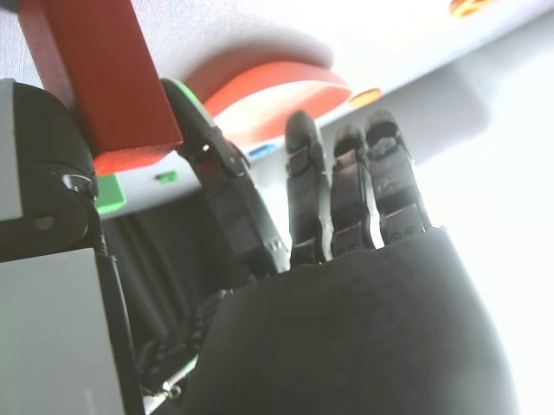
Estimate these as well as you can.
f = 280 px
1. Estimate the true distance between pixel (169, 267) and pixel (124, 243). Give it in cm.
approx. 13.1 centimetres
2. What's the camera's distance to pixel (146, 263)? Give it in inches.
approx. 30.1 inches
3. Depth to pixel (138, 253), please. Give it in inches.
approx. 30.0 inches
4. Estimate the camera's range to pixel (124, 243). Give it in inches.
approx. 29.8 inches
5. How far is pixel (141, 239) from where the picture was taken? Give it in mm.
approx. 774 millimetres
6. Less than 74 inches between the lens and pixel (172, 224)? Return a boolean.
true
